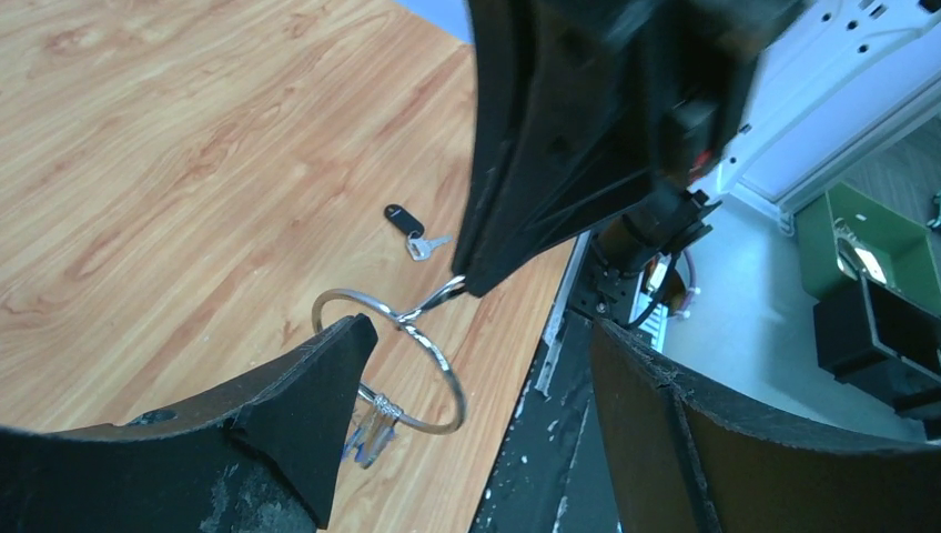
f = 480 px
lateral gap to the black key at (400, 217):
0.081 m left
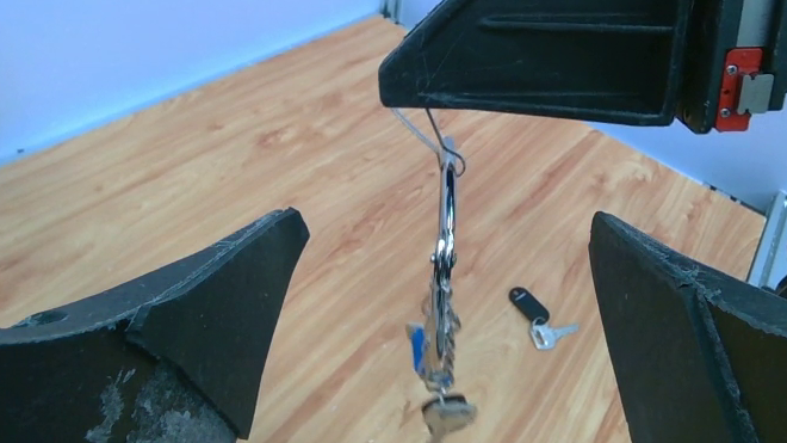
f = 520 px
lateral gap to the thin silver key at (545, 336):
0.099 m right
